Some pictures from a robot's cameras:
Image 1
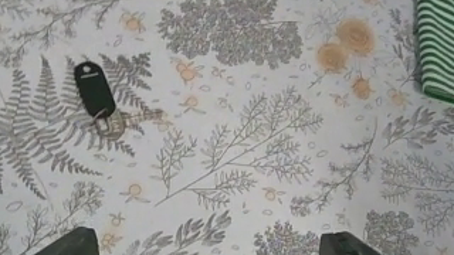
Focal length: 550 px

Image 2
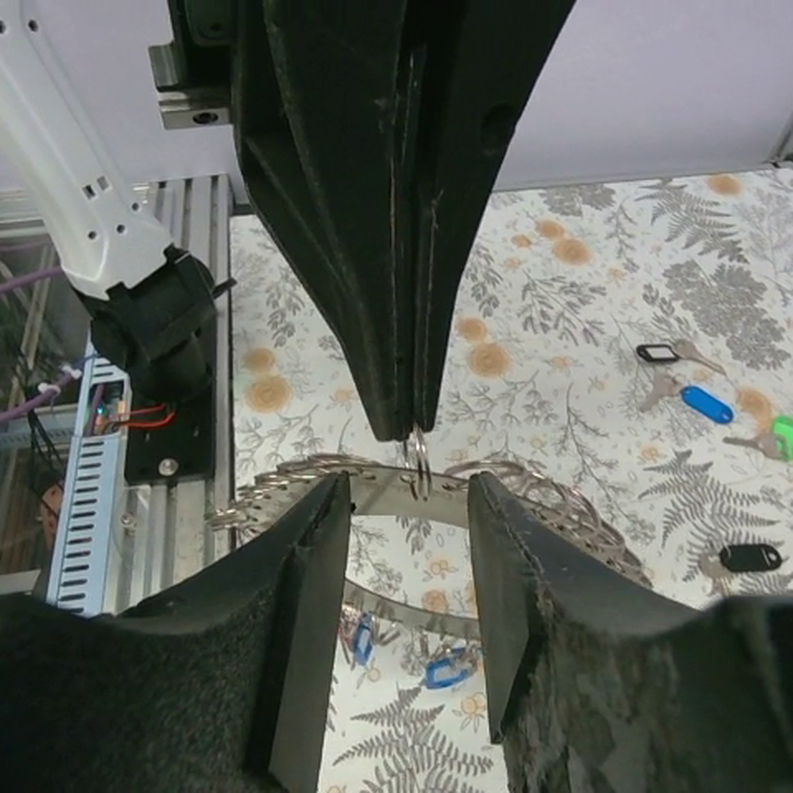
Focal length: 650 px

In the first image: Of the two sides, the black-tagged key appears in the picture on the left.
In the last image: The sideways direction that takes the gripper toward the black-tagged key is right.
